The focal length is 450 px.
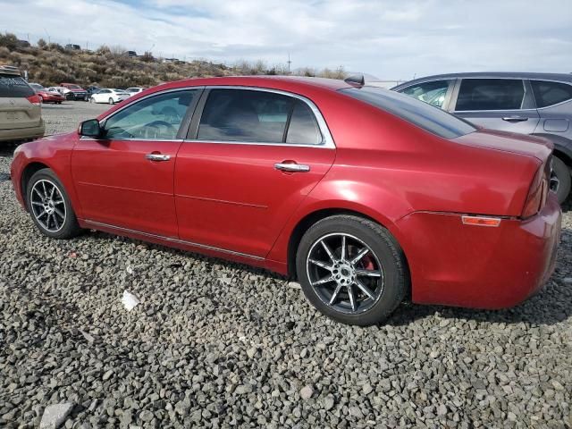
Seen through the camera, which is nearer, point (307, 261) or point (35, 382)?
point (35, 382)

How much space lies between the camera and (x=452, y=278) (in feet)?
8.98

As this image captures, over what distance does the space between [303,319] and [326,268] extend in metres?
0.41

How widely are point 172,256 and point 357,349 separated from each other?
6.85 ft

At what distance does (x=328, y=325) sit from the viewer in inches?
122

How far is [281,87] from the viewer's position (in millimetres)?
3322

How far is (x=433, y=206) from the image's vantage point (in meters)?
2.65

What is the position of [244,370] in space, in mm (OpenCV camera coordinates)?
(-242, 909, 2643)

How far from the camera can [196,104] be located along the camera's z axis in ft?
12.0

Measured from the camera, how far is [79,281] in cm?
370

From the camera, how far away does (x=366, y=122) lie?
9.73 feet

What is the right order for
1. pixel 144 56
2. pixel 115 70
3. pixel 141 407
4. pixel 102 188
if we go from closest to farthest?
pixel 141 407 → pixel 102 188 → pixel 115 70 → pixel 144 56

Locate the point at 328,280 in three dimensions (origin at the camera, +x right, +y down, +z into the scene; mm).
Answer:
(291, 450, 3105)

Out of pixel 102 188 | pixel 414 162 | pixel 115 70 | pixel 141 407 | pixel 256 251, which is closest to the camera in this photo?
pixel 141 407

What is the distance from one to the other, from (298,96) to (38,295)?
8.09 ft

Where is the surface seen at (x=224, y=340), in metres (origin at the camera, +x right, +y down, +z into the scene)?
(-0.40, 0.82, 2.94)

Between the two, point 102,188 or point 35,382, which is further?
point 102,188

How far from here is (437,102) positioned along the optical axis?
6.42m

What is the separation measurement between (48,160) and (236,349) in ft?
9.45

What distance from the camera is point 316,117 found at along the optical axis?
3117 mm

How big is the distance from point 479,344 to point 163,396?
1946 mm

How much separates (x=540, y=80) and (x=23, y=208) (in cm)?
652
